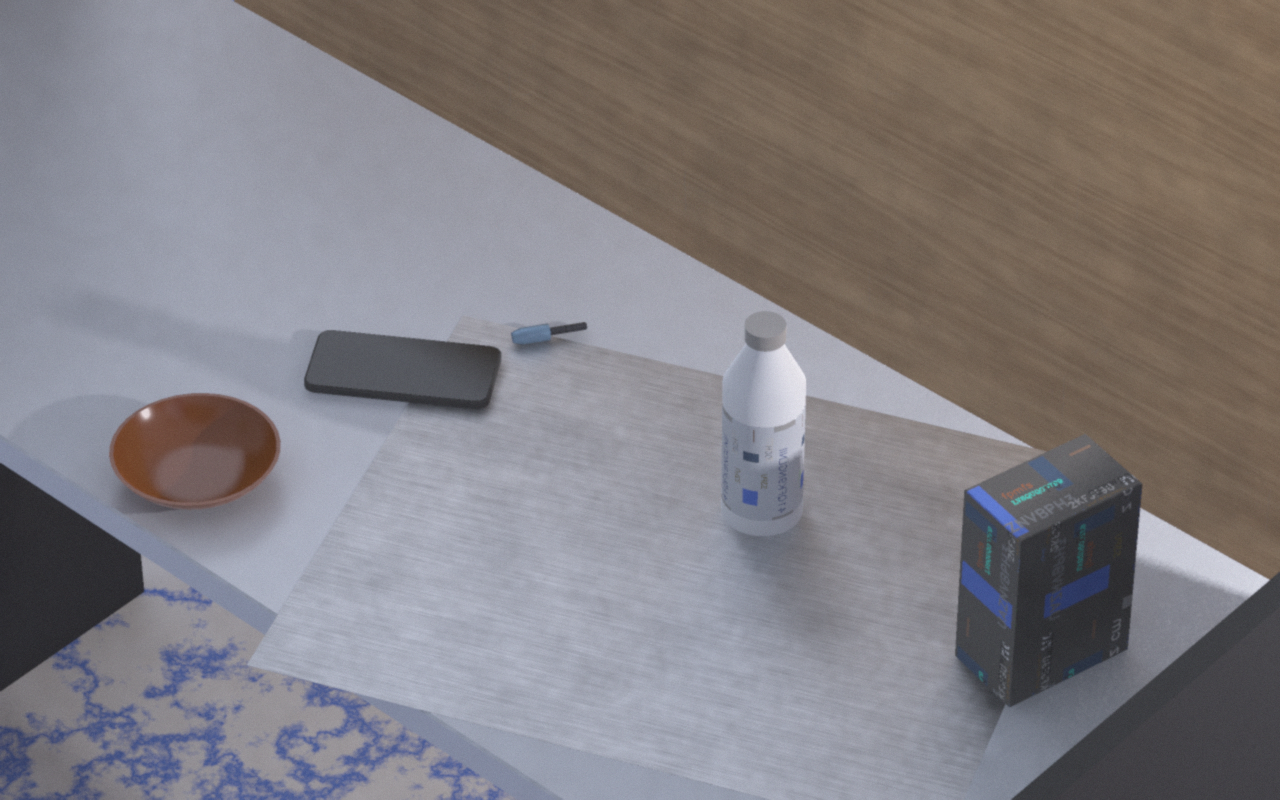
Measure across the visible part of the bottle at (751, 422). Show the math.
True span ≈ 5.9 cm
Edge pixels: (722, 422), (804, 424)
Span in pixels = sqrt((804 - 722)^2 + (424 - 422)^2) = 82 px
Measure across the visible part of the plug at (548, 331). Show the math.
True span ≈ 5.9 cm
Edge pixels: (511, 337), (586, 325)
Span in pixels = sqrt((586 - 511)^2 + (337 - 325)^2) = 76 px
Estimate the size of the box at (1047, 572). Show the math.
True span ≈ 17.7 cm
Edge pixels: (1041, 691), (1055, 448)
Span in pixels = sqrt((1055 - 1041)^2 + (691 - 448)^2) = 243 px
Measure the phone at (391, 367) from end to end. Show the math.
True span ≈ 14.4 cm
Edge pixels: (310, 359), (495, 378)
Span in pixels = sqrt((495 - 310)^2 + (378 - 359)^2) = 186 px
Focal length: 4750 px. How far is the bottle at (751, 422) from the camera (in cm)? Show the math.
Distance from the camera = focal length * true span / span in pixels = 4750 * 5.9 / 82 = 341.8 cm
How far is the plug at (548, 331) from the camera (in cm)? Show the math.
Distance from the camera = focal length * true span / span in pixels = 4750 * 5.9 / 76 = 368.8 cm
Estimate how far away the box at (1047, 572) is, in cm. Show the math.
Distance from the camera = focal length * true span / span in pixels = 4750 * 17.7 / 243 = 346.0 cm
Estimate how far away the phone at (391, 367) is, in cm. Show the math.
Distance from the camera = focal length * true span / span in pixels = 4750 * 14.4 / 186 = 367.7 cm
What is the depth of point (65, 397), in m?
3.617
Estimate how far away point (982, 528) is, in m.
3.293
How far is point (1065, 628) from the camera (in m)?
3.342
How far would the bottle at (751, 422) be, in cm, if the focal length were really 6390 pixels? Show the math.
Distance from the camera = focal length * true span / span in pixels = 6390 * 5.9 / 82 = 459.8 cm
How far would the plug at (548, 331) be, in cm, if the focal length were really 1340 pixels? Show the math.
Distance from the camera = focal length * true span / span in pixels = 1340 * 5.9 / 76 = 104.0 cm
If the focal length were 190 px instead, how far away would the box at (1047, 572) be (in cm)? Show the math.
Distance from the camera = focal length * true span / span in pixels = 190 * 17.7 / 243 = 13.8 cm
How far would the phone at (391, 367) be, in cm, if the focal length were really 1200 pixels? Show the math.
Distance from the camera = focal length * true span / span in pixels = 1200 * 14.4 / 186 = 92.9 cm
